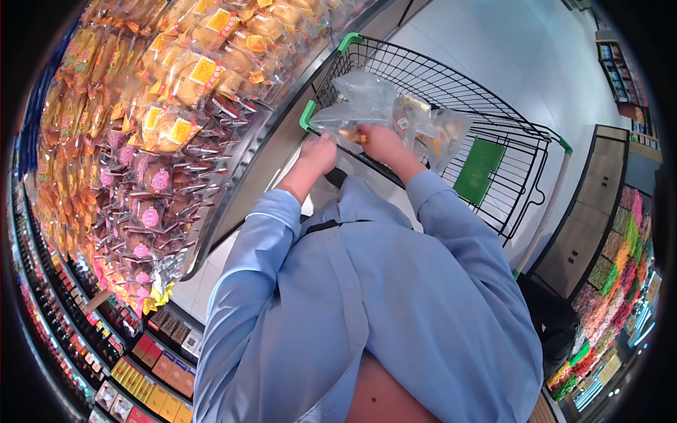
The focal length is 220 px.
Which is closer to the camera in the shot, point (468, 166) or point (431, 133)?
point (431, 133)

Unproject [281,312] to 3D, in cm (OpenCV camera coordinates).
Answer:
(-7.1, 12.0, 25.6)

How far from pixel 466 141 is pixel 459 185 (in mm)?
198

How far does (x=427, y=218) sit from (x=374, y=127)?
0.252 m

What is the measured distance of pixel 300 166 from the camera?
44.1cm

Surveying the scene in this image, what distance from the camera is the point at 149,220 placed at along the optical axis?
1.054 feet

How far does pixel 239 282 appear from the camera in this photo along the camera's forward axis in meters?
0.274

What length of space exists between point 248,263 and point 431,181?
13.65 inches

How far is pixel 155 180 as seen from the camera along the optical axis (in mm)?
288

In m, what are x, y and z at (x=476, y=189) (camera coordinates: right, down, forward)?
(0.532, -0.114, 0.695)

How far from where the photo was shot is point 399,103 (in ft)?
2.407

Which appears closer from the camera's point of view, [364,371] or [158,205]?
[364,371]

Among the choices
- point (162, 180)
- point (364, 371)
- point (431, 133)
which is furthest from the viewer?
point (431, 133)

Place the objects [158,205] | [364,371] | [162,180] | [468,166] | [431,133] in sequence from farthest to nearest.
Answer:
[468,166]
[431,133]
[158,205]
[162,180]
[364,371]

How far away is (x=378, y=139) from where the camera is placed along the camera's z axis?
46.6cm

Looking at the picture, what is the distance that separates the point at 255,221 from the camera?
34.3cm

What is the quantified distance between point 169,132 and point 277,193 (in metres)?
0.228

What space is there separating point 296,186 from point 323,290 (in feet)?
0.693

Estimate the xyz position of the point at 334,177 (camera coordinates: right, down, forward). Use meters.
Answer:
(-0.016, -0.267, 1.350)

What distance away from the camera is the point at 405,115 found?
72.5cm

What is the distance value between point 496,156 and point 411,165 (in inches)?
19.64

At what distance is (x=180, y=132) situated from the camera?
0.265 metres

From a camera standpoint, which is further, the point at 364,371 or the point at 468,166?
the point at 468,166
